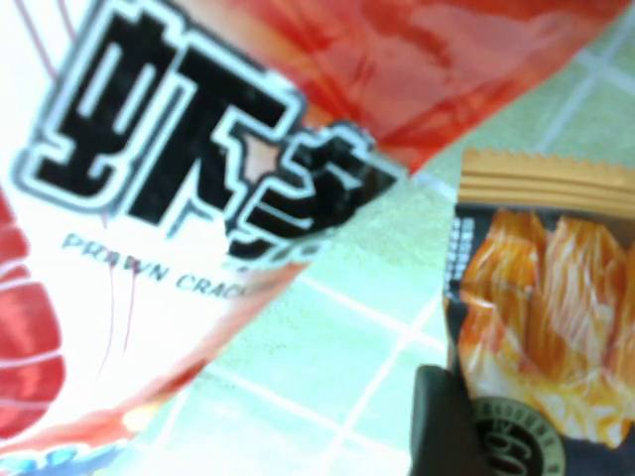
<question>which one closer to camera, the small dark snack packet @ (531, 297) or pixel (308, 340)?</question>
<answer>the small dark snack packet @ (531, 297)</answer>
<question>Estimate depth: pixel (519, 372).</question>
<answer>around 0.101 metres</answer>
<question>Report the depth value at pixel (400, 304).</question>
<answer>around 0.169 metres</answer>
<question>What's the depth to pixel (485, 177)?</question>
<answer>around 0.106 metres</answer>
